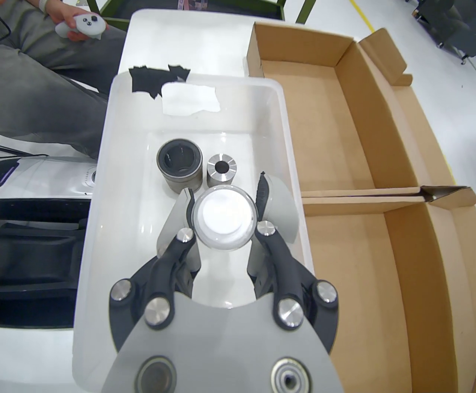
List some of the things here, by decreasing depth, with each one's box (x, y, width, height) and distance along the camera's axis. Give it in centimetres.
- open cardboard box: [247, 23, 229, 370], 28.2 cm
- white plastic bin: [73, 73, 240, 319], 24.6 cm
- metal cylinder with hole: [157, 139, 46, 55], 24.2 cm
- metal cylinder with hole: [206, 153, 31, 35], 23.5 cm

